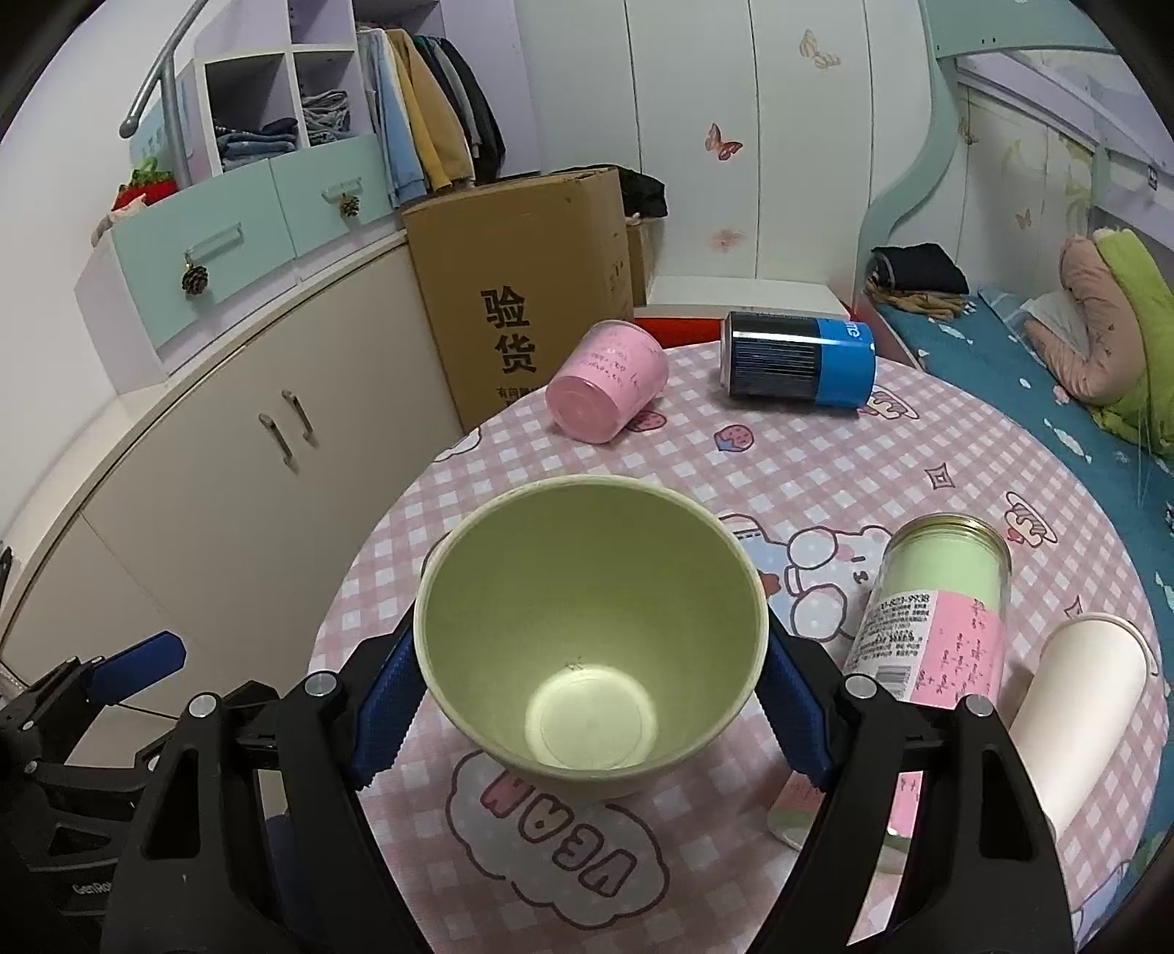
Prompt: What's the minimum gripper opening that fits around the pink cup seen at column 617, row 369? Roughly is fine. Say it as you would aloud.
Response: Fifty-seven millimetres

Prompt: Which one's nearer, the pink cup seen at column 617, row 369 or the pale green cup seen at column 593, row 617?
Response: The pale green cup

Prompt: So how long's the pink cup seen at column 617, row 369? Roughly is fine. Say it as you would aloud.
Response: Eighty-seven millimetres

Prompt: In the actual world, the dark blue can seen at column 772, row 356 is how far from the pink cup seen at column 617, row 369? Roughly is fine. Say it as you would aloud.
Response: One hundred five millimetres

